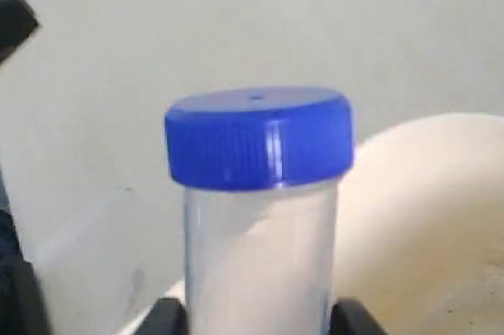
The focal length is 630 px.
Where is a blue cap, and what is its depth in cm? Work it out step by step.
Location: (274, 136)
Edge pixels: (168, 146), (352, 131)
Span in the image = sqrt((352 - 168)^2 + (146 - 131)^2) = 185 px
Actual span ≈ 2.9 cm
Distance = focal length * actual span / span in the image = 630 * 2.9 / 185 = 9.9 cm
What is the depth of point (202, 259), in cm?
10.2
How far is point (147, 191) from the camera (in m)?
0.475
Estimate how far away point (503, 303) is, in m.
0.331
